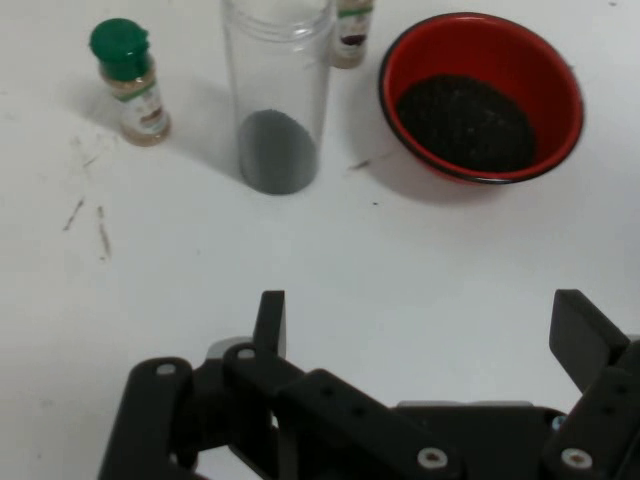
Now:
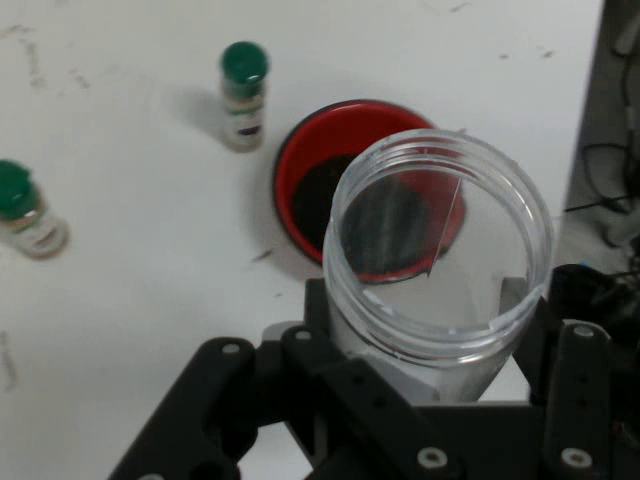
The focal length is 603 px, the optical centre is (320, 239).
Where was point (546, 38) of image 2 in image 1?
out of view
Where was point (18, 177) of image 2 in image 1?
[136, 34]
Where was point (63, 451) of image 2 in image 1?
[147, 325]
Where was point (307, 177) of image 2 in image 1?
[411, 89]
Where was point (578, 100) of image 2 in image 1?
out of view
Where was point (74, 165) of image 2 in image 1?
[180, 65]
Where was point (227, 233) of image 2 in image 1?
[324, 141]
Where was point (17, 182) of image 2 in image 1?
[134, 40]
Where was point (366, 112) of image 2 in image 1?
[480, 25]
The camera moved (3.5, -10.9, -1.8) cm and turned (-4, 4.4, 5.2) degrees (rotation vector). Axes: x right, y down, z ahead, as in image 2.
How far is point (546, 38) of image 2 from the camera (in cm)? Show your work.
Same point in image 1: out of view, so can't triangulate
Estimated depth ~ 61.1 cm
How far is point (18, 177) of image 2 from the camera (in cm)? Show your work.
Same point in image 1: (136, 34)
Lens distortion: small
With the camera's turn undone = (136, 34) rotated by (4, -4.4, -5.2) degrees = (57, 0)
Disparity in y = 0 - 177 = -177 px
Pixels from centre = 0 - 239 = -239 px
Depth = (focal length * move down - pixels from centre * move ahead) / disparity = (603 * (-10.9) - (-239) * (-1.8)) / (-177) = (-6572.7 - 430.2) / (-177) = -7002.9 / (-177) = 39.6 cm
